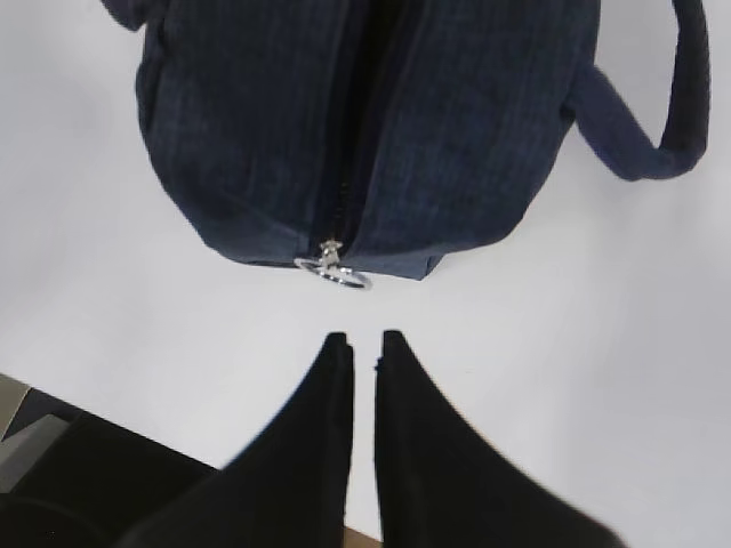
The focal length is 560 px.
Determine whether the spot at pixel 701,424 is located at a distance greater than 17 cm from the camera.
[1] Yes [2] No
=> 1
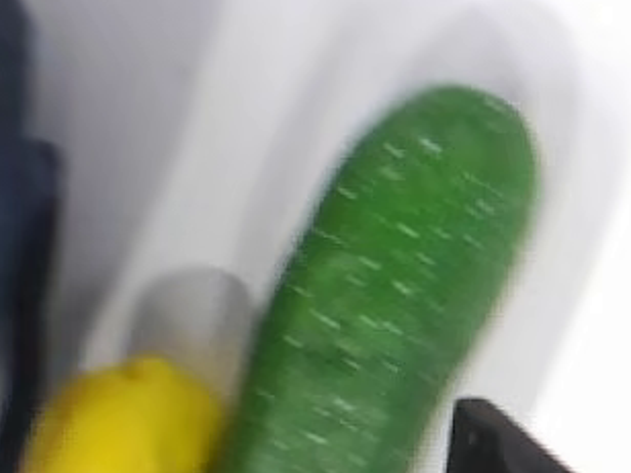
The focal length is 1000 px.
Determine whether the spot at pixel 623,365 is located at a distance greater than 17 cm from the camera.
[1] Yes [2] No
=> 1
